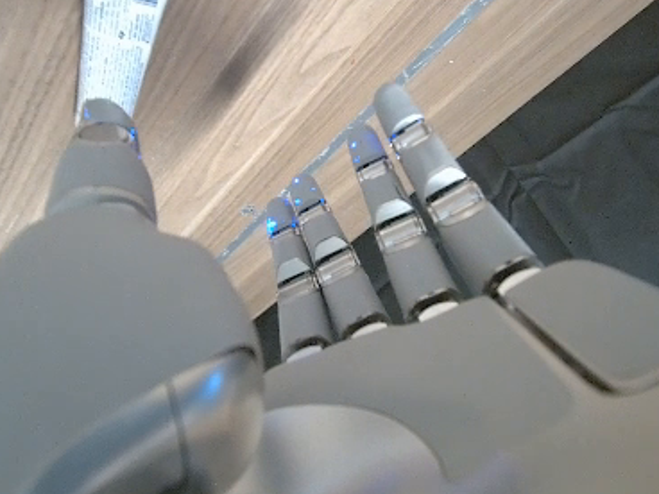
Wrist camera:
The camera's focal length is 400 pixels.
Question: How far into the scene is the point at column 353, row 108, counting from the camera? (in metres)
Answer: 0.336 metres

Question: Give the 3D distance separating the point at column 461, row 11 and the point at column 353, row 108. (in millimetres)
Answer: 103 millimetres

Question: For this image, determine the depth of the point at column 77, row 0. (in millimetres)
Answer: 164 millimetres

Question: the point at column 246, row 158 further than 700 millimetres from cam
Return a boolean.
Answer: false

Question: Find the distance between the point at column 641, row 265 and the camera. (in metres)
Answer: 0.467 metres

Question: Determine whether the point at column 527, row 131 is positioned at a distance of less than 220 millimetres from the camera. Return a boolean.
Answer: false

